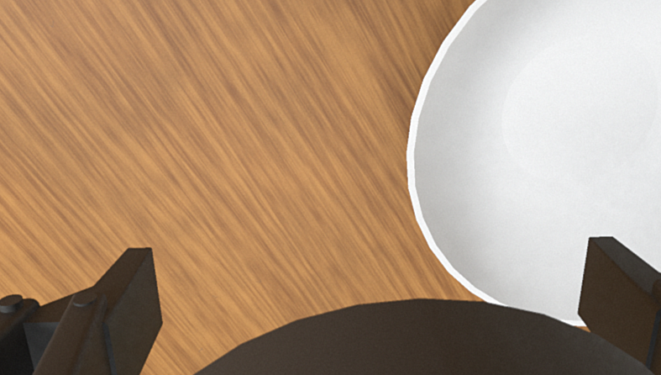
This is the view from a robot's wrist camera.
the bowl at (x=554, y=138) depth value (m): 0.311
distant one of pixel (x=51, y=286), pixel (x=411, y=45): pixel (x=51, y=286)
estimated depth of pixel (x=656, y=25) (m): 0.284
distance from camera to pixel (x=155, y=175) (m): 0.322
distance from pixel (x=411, y=45) to the bowl at (x=554, y=138) (m): 0.092
depth to pixel (x=361, y=244) (m): 0.342
